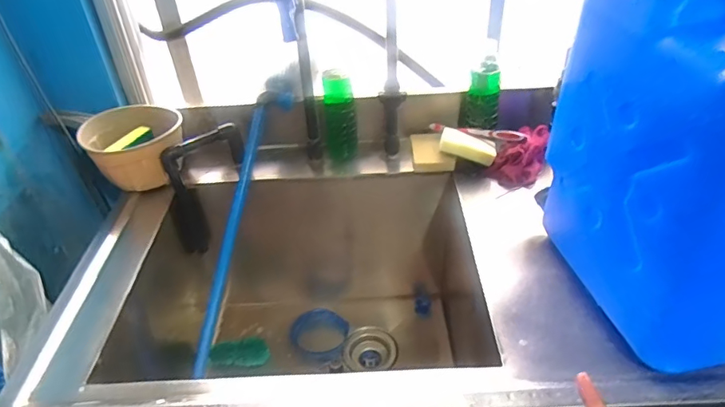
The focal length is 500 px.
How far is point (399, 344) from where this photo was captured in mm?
1040

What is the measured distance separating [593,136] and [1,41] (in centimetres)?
91.3

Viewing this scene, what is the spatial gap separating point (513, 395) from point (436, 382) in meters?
0.090

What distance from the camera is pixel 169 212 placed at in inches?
35.84

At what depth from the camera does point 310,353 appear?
1024 mm

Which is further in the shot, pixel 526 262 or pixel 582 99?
pixel 526 262

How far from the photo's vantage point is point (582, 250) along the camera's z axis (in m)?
0.645

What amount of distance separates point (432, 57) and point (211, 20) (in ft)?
1.501

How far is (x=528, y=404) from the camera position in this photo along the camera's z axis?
560mm

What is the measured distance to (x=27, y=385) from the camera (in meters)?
0.615

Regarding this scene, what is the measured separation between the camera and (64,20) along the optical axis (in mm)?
876

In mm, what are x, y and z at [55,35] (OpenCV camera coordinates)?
(-542, -297, 877)

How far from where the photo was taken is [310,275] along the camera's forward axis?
45.68 inches

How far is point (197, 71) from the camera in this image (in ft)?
3.474

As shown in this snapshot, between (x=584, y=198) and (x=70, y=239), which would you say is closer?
(x=584, y=198)

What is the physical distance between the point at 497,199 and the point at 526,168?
0.279ft

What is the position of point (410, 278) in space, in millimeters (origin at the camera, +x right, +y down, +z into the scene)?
(111, 173, 1138)

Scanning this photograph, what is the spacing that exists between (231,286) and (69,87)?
1.795 ft

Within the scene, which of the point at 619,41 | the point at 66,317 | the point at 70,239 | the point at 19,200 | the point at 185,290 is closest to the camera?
the point at 619,41

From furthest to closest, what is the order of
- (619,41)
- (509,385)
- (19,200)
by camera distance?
(19,200) > (509,385) > (619,41)

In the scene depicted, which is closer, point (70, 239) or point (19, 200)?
point (19, 200)

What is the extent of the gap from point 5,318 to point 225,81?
1.973ft

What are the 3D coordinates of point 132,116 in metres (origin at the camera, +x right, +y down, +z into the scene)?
(-0.436, -0.166, 0.943)
